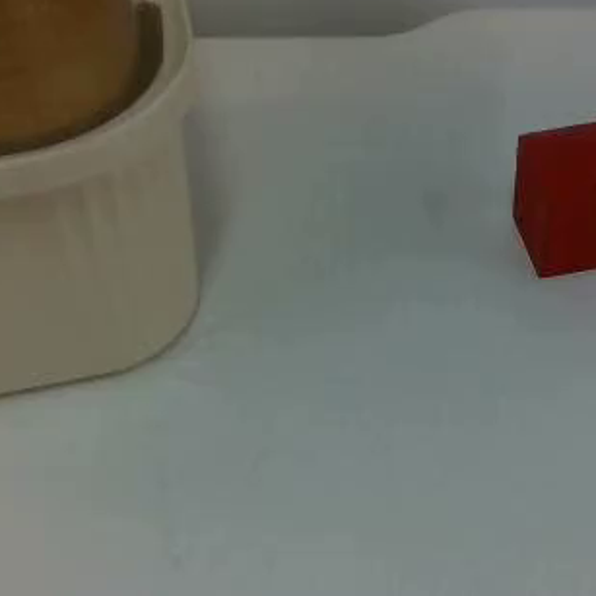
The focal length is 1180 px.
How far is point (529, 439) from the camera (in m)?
0.505
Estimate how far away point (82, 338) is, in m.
0.521
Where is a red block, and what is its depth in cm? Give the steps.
Pixel: (585, 200)
Edges: (569, 127), (594, 268)
Span in pixels = sqrt((594 - 569)**2 + (268 - 127)**2) = 143 px
Physical span ~ 6.7 cm
Depth = focal length * physical span / span in pixels = 1180 * 6.7 / 143 = 55.3 cm
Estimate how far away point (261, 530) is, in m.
0.483
